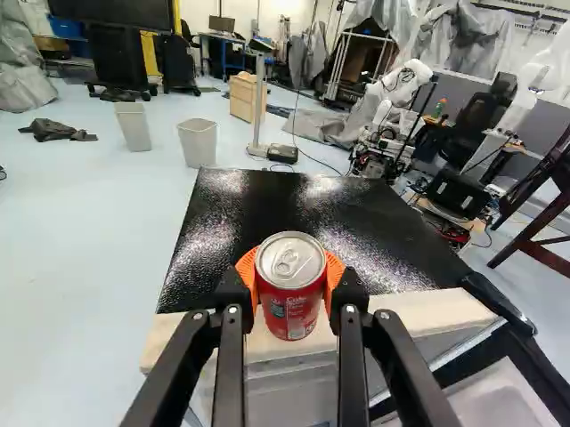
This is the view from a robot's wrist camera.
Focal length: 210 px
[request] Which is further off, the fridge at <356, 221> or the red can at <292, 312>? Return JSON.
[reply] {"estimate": "fridge"}
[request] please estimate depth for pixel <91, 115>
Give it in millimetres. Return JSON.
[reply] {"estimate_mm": 2558}
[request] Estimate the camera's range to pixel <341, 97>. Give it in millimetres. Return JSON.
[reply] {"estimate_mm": 5244}
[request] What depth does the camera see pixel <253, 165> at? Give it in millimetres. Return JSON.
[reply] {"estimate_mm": 2281}
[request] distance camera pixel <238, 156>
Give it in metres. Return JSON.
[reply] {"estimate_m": 2.378}
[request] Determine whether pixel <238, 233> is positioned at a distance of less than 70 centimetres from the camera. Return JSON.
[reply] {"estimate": true}
